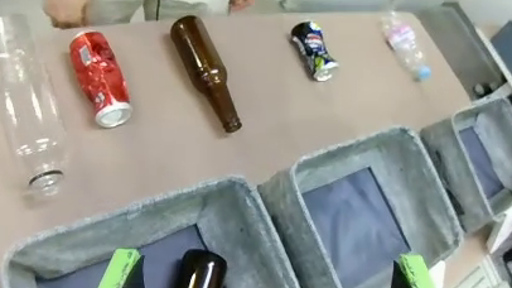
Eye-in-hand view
If the wrist camera were rolled a full turn about its viewing axis before the shot, which side of the red can at x=101, y=80 would the brown bottle at x=204, y=67 appear on, left or right? Right.
Does the red can at x=101, y=80 sit sideways between the brown bottle at x=204, y=67 and the image's right edge? No.
